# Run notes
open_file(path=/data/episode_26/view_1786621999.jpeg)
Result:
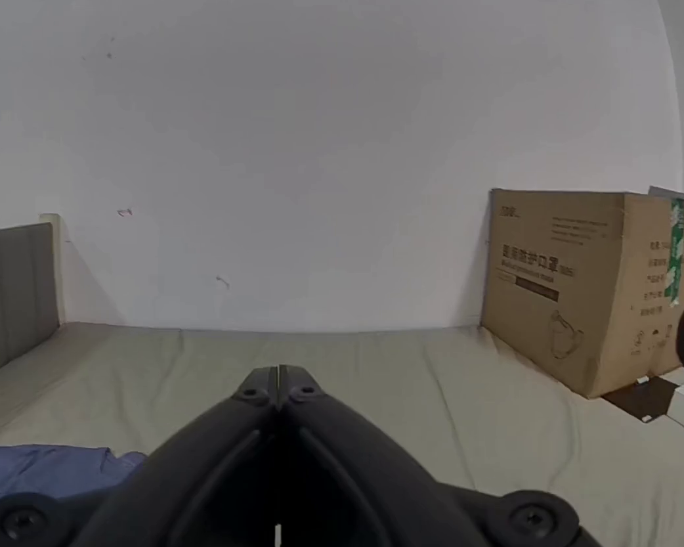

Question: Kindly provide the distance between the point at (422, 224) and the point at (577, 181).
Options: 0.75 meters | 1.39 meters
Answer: 0.75 meters

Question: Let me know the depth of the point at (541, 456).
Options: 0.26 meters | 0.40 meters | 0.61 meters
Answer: 0.61 meters

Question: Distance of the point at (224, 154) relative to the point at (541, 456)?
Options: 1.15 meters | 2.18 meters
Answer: 1.15 meters

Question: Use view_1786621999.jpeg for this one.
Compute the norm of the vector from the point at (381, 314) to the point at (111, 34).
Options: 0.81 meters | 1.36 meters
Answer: 1.36 meters

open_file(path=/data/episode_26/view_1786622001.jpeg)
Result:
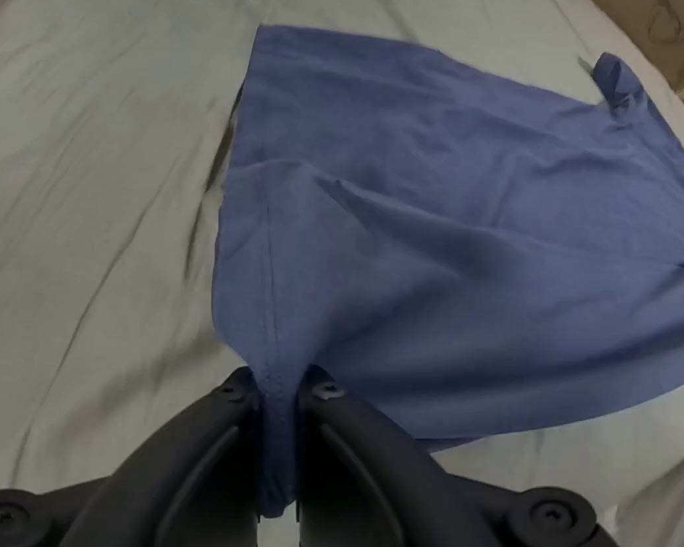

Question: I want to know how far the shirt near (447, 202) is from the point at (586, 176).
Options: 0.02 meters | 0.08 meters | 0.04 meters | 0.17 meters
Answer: 0.17 meters

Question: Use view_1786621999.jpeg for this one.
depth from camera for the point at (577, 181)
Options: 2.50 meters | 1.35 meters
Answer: 1.35 meters

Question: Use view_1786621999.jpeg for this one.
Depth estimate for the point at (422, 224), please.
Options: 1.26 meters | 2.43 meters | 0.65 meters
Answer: 1.26 meters

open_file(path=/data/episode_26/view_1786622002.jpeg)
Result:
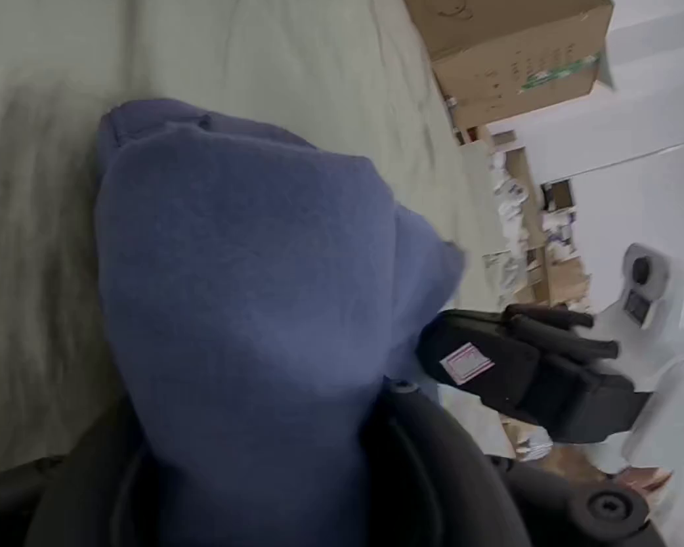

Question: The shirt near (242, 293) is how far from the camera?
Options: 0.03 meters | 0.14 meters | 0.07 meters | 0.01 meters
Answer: 0.07 meters

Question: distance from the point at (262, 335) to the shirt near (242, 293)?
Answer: 0.01 meters.

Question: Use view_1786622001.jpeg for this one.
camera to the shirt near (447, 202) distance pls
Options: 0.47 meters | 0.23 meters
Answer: 0.23 meters

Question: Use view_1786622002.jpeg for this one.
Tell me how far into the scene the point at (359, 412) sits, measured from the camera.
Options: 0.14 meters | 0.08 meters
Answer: 0.08 meters

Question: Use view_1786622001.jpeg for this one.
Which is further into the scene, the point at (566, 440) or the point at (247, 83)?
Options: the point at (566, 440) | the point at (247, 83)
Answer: the point at (247, 83)

